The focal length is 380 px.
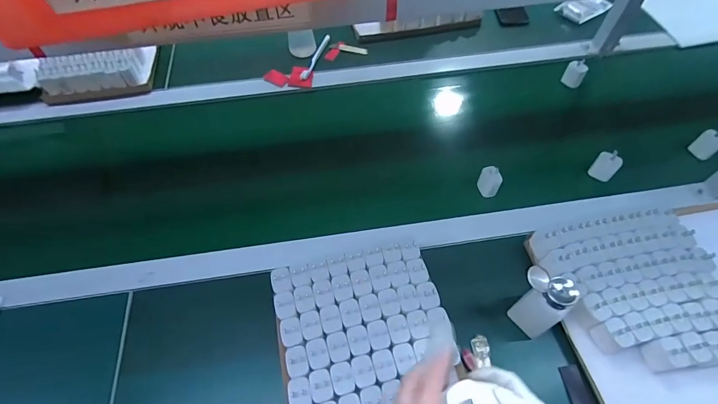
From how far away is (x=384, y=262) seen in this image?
0.60m

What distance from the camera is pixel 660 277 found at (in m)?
0.57

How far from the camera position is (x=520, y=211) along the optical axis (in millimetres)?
642

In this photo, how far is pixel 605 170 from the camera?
2.408 feet

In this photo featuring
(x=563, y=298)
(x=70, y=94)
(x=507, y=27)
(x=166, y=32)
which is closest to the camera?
(x=166, y=32)

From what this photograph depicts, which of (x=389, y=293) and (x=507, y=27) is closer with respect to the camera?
(x=389, y=293)

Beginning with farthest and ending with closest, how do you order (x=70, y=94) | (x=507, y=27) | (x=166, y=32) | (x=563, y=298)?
1. (x=507, y=27)
2. (x=70, y=94)
3. (x=563, y=298)
4. (x=166, y=32)

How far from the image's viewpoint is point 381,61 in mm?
973

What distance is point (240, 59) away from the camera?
38.27 inches

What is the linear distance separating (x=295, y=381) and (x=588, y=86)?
1044 mm

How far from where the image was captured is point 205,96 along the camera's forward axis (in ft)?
3.02

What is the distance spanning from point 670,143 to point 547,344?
55.2 centimetres

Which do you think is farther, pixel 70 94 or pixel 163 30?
pixel 70 94

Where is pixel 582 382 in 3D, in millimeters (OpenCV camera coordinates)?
(325, 262, 550)

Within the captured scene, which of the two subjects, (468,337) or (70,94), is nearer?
(468,337)

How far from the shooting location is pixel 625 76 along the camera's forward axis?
1003 mm

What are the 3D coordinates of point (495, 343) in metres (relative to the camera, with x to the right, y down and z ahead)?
(0.219, 0.226, 0.604)

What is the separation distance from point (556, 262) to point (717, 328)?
0.22 metres

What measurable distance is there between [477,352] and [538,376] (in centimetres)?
9.8

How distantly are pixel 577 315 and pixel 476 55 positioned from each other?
0.68m

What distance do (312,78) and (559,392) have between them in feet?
2.62

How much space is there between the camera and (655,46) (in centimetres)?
97.7

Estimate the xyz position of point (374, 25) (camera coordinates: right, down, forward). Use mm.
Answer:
(42, -466, 1001)
